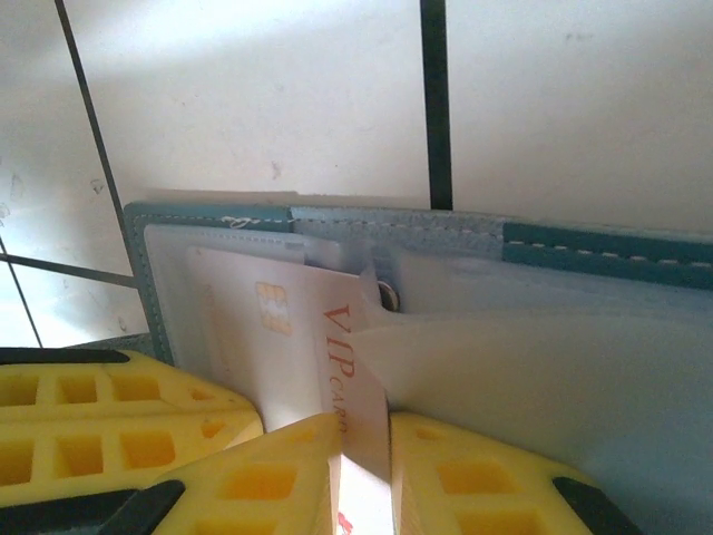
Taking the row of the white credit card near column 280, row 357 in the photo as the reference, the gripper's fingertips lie below it.
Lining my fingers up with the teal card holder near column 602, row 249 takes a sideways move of 32 millimeters right.
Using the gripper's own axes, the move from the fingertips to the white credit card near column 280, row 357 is 19 millimeters left, 11 millimeters up and 12 millimeters forward.
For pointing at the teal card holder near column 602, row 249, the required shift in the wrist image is up.
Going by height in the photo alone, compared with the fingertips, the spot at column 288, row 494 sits lower.
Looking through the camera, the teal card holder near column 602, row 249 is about 61 millimeters away.
